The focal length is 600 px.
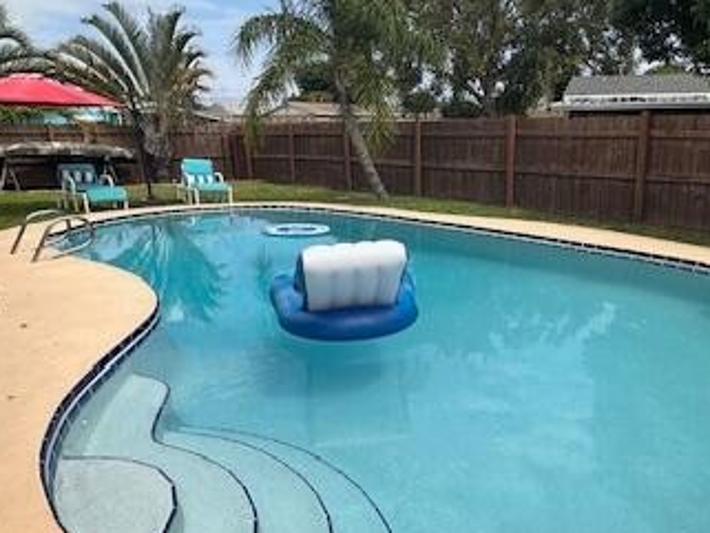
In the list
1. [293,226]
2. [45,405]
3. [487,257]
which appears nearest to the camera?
[45,405]

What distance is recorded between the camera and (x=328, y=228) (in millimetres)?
11542

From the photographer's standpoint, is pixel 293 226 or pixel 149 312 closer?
pixel 149 312

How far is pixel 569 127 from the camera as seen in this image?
11.2 m

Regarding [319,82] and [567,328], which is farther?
[319,82]

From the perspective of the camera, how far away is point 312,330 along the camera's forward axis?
221 inches

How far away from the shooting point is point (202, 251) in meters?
10.5

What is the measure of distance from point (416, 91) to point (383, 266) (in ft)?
86.7

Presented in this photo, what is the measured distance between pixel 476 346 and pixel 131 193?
12.3 m

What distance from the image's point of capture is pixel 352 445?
4220mm

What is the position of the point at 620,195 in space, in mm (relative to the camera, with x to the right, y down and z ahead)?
(4892, -1289, 10608)

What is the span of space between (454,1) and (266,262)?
20606 millimetres

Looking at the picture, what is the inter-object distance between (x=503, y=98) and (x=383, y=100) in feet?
53.3

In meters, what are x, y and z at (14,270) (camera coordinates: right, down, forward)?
(-4.01, 0.06, 7.71)

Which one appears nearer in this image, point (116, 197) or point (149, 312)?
point (149, 312)

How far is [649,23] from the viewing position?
1190cm

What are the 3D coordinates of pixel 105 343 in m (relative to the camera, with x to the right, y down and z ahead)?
(-1.93, 0.62, 5.00)

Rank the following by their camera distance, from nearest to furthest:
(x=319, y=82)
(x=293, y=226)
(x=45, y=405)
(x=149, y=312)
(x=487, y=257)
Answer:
(x=45, y=405)
(x=149, y=312)
(x=487, y=257)
(x=293, y=226)
(x=319, y=82)

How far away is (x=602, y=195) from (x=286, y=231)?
5879 millimetres

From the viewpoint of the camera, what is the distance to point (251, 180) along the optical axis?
62.6 ft

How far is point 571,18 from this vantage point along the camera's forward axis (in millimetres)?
25182

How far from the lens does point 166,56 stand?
1483cm

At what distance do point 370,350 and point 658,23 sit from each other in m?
10.5
